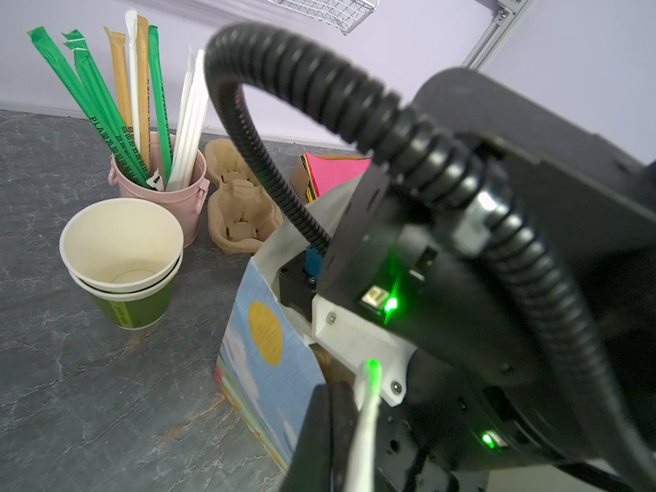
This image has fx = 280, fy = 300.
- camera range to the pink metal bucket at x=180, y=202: 32.1cm
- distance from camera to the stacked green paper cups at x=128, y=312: 27.1cm
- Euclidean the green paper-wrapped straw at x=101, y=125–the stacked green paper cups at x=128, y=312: 17.4cm
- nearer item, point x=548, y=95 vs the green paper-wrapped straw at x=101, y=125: the green paper-wrapped straw at x=101, y=125
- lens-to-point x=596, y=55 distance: 52.2cm
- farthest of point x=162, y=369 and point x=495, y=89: point x=162, y=369
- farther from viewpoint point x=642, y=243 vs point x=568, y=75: point x=568, y=75
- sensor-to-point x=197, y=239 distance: 41.1cm
